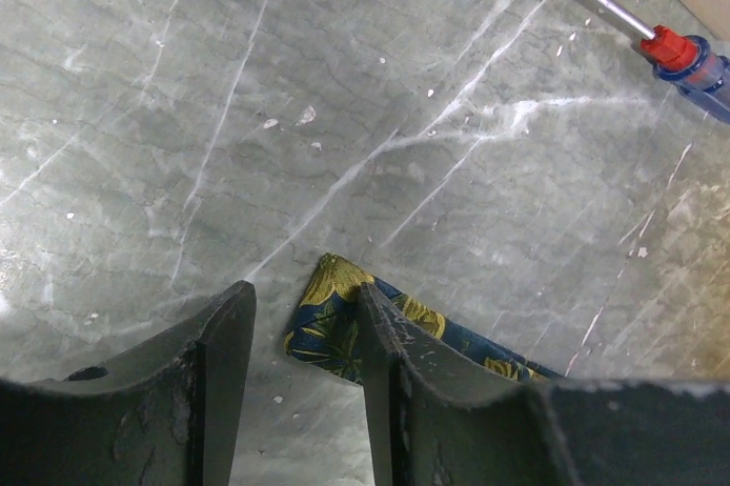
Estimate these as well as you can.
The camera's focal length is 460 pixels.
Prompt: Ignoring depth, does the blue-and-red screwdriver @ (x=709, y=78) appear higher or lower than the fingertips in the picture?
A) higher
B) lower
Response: A

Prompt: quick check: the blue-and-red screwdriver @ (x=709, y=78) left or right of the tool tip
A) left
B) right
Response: B

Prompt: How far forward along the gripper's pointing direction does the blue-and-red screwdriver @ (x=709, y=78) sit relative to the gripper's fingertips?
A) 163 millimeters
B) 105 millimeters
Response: B

